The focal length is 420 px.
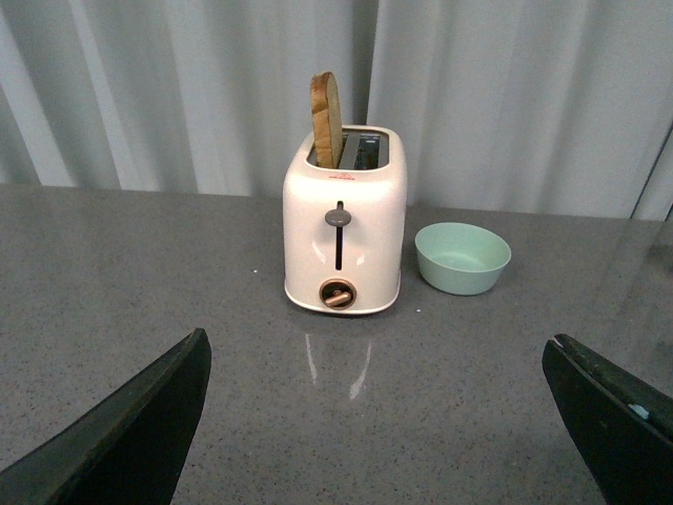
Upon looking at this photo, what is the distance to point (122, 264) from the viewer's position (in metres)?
0.567

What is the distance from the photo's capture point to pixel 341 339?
44.9 cm

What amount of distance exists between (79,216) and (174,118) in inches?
8.95

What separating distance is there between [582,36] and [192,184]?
0.660m

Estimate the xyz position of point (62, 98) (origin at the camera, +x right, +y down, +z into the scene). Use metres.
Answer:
(-0.460, -0.269, 0.699)

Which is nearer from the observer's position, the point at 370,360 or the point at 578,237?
the point at 370,360

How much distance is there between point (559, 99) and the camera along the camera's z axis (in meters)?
0.620

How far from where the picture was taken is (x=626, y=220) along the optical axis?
714 mm

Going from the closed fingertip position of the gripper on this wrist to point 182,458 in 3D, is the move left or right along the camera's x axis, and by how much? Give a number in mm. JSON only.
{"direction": "left", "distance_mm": 41}

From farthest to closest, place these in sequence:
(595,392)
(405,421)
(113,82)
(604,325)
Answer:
1. (113,82)
2. (604,325)
3. (405,421)
4. (595,392)

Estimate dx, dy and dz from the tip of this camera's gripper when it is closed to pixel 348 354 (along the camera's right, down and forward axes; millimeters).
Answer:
(4, 76, 329)

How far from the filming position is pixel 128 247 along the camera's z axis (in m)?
0.605

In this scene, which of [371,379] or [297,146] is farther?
[297,146]

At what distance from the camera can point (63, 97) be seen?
0.698 metres

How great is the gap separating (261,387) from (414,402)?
0.142 metres

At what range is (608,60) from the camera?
1.928 ft

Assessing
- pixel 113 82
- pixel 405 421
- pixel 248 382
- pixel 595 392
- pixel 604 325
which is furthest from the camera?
pixel 113 82

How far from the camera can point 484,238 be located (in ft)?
1.850

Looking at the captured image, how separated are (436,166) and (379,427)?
18.74 inches

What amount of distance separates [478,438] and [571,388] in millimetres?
295

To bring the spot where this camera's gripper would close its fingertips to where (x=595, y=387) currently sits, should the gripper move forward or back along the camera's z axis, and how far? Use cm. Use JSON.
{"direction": "back", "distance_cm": 2.0}

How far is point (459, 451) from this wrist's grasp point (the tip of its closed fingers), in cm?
28.6

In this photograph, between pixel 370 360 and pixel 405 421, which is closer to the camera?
pixel 405 421

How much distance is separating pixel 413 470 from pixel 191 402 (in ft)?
0.932

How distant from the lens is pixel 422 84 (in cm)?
63.5

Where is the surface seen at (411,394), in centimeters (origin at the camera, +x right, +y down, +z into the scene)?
(7.0, 12.5, 38.8)

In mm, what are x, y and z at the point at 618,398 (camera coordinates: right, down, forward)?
(52, 26, 76)
